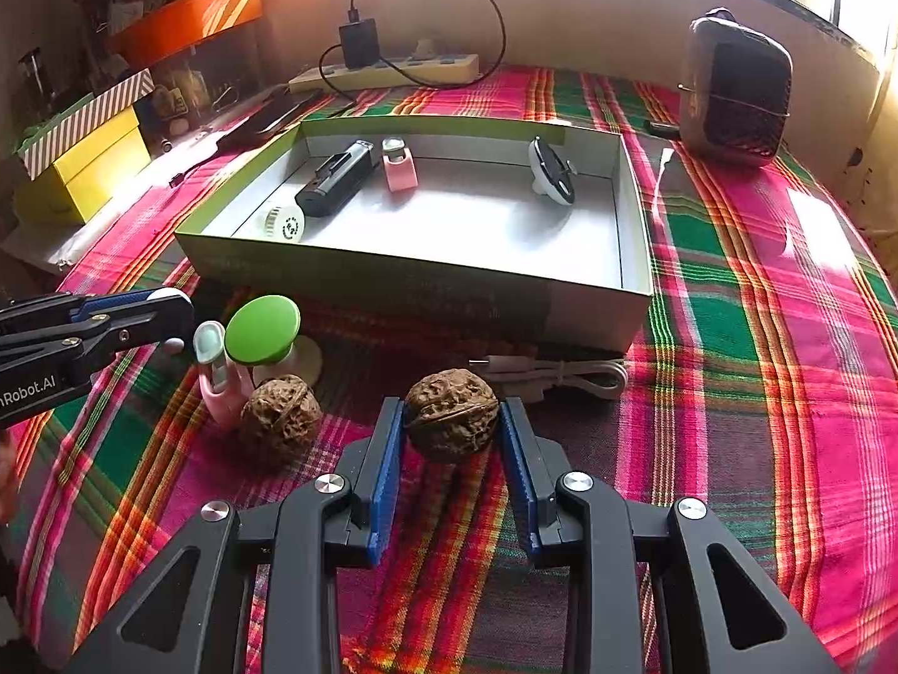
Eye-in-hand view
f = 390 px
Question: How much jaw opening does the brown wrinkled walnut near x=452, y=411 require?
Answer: 1.1 in

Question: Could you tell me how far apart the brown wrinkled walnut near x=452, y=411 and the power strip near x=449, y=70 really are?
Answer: 16.8 in

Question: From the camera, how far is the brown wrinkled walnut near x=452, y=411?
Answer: 4.2 in

